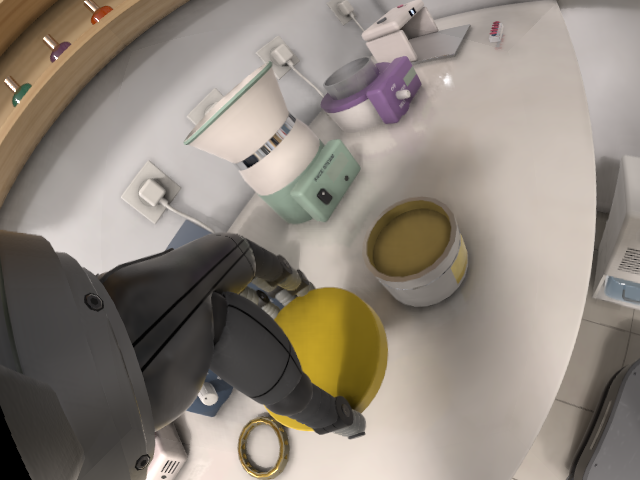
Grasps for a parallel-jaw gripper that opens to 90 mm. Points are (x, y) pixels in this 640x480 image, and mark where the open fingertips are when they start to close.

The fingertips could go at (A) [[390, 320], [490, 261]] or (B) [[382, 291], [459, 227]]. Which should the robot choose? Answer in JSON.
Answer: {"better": "B", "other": "slips"}

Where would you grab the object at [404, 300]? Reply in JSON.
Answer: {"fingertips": [[379, 287], [464, 233]]}

